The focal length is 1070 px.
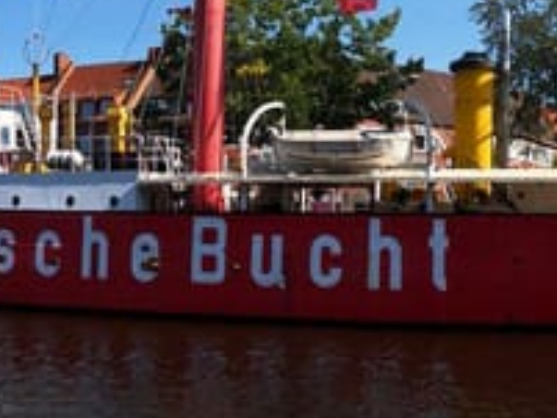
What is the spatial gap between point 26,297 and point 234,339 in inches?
274

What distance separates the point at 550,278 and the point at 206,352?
25.6 feet

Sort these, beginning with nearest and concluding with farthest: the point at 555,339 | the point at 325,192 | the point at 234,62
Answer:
the point at 555,339, the point at 325,192, the point at 234,62

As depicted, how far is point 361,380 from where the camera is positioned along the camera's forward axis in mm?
18797

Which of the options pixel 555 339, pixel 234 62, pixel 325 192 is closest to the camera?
pixel 555 339

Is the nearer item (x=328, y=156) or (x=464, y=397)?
(x=464, y=397)

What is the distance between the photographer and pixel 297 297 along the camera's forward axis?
24979 millimetres

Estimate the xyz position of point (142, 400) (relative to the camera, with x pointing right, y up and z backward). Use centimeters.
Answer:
(-217, -297, -1689)

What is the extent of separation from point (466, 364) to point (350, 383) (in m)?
2.90

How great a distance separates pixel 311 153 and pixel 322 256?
7.66ft

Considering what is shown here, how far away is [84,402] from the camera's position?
16.6 meters

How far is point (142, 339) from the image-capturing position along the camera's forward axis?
23060 millimetres

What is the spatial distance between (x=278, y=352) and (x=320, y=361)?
45.9 inches

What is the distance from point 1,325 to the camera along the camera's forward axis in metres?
25.0

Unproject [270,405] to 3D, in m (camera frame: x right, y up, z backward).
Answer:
(-0.18, -2.99, -16.71)

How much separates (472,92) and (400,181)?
140 inches

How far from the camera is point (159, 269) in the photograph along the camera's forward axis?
25.8m

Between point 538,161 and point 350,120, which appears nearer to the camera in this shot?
point 538,161

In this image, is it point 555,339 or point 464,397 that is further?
point 555,339

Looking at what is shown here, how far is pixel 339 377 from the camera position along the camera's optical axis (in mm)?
19012

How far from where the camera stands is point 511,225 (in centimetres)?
2364

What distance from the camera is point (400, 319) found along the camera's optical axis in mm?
24529

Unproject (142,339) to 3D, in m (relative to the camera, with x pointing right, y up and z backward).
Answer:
(-2.96, -2.77, -23.06)
